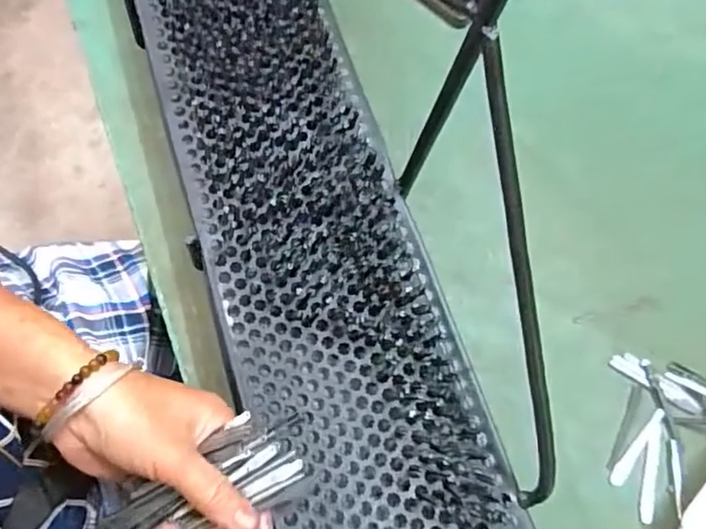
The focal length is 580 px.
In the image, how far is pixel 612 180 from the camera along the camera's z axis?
1.733 feet

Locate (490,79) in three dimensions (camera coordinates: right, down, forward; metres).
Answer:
(0.057, -0.080, 0.271)

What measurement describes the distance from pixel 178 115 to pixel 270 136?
0.230 ft

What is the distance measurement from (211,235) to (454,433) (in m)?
0.20

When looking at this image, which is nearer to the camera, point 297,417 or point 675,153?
point 297,417

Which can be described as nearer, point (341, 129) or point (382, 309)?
point (382, 309)

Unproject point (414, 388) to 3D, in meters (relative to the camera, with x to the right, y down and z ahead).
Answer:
(0.035, 0.077, 0.366)

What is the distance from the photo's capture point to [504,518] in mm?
345

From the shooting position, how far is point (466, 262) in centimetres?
48.6

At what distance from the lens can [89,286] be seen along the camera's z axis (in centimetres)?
47.1

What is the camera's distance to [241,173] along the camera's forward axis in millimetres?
399

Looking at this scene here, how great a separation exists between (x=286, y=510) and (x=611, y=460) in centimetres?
24.0

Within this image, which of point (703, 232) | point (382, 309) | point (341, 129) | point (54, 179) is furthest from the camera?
point (54, 179)

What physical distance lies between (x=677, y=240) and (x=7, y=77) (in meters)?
1.25

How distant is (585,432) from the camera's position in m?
0.44

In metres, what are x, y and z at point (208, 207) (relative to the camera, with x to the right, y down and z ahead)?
(-0.100, -0.038, 0.390)

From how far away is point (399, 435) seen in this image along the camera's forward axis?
14.08 inches

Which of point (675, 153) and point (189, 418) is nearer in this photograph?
point (189, 418)

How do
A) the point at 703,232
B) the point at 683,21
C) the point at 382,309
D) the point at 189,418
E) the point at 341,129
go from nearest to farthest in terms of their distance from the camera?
the point at 189,418 < the point at 382,309 < the point at 341,129 < the point at 703,232 < the point at 683,21

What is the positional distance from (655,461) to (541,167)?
9.50 inches

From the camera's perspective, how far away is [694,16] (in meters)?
0.59

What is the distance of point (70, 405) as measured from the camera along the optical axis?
26.6 cm

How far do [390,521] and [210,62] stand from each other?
1.085 feet
